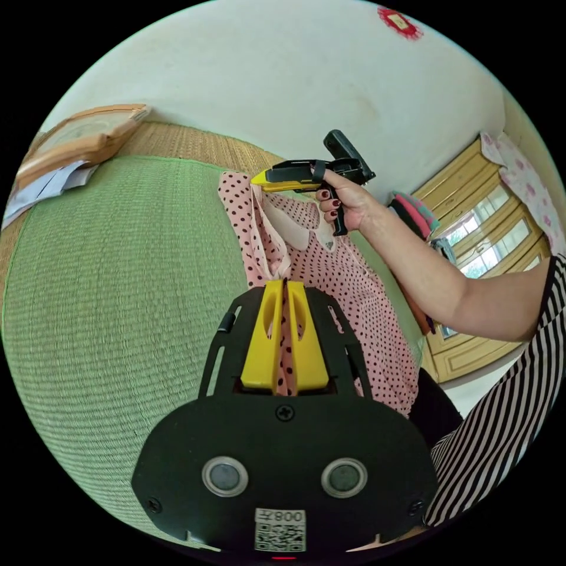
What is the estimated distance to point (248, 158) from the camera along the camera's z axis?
396 millimetres

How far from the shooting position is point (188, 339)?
0.466 feet

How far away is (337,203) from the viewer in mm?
232

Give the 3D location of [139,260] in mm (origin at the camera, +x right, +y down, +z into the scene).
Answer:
(-163, -29, 139)

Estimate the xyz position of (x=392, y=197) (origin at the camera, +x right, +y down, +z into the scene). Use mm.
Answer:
(789, -668, 978)

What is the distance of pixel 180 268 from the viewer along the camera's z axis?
16.8 cm

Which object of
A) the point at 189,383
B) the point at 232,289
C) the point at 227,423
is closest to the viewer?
the point at 227,423

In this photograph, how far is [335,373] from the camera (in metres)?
0.06

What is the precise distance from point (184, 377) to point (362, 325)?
0.30 meters

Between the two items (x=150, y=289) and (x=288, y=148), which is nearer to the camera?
(x=150, y=289)

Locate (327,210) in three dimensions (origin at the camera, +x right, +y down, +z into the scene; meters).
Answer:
(0.065, -0.123, 0.246)

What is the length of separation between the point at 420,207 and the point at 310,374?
1.32 metres

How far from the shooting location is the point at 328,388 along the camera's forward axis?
62 mm

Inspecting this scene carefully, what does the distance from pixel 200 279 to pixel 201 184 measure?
0.20 meters

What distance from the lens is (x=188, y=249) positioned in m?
0.18

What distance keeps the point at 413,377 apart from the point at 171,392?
19.73 inches

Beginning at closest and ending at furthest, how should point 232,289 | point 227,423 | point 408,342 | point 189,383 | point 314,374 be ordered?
1. point 227,423
2. point 314,374
3. point 189,383
4. point 232,289
5. point 408,342

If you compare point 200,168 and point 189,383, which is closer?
point 189,383

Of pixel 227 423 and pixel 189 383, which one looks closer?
pixel 227 423

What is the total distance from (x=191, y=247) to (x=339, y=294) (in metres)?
0.26

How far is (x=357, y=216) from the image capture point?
0.759 ft

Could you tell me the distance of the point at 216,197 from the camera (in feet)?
0.81

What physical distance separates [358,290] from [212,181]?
386 mm
